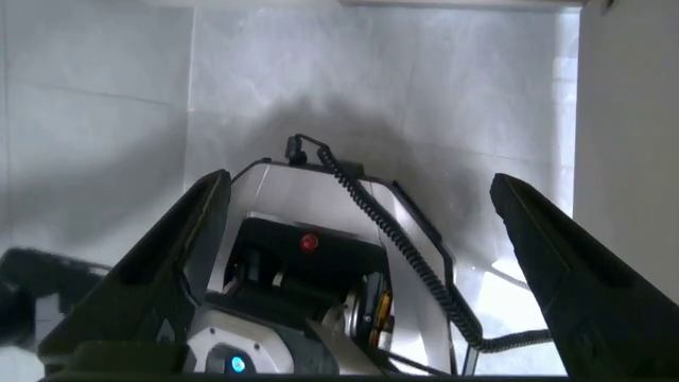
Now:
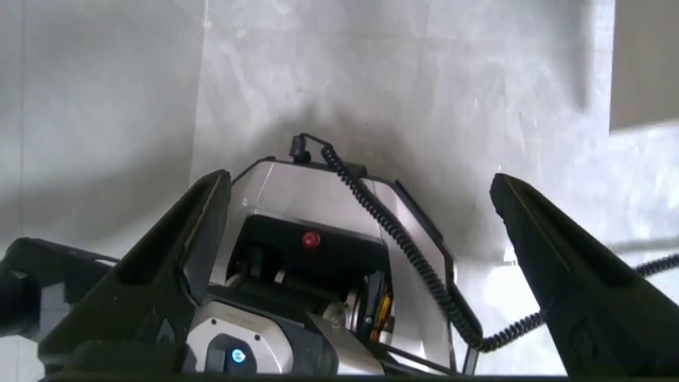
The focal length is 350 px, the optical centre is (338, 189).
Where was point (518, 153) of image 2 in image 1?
[497, 252]
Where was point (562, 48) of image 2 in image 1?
[538, 156]
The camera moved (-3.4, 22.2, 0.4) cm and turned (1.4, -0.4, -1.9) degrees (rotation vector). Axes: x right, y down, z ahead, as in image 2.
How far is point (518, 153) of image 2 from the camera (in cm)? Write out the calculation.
Same point in image 1: (497, 252)
Lens distortion: small
Corrected for the turn = (497, 252) rotated by (-1.4, 0.4, 1.9) degrees = (498, 266)
Parallax in y = 266 − 153 = 113 px
Pixels from centre = 266 − 189 = 77 px
Depth = (focal length × move down − pixels from centre × move ahead) / parallax = (350 × 22.2 − 77 × 0.4) / 113 = (7770 − 30.8) / 113 = 7739.2 / 113 = 68.5 cm
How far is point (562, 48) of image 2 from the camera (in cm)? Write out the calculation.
Same point in image 1: (538, 156)
Lens distortion: small
Corrected for the turn = (538, 156) rotated by (-1.4, 0.4, 1.9) degrees = (542, 171)
Parallax in y = 171 − 48 = 123 px
Pixels from centre = 171 − 189 = -18 px
Depth = (focal length × move down − pixels from centre × move ahead) / parallax = (350 × 22.2 − (-18) × 0.4) / 123 = (7770 − (-7.2)) / 123 = 7777.2 / 123 = 63.2 cm
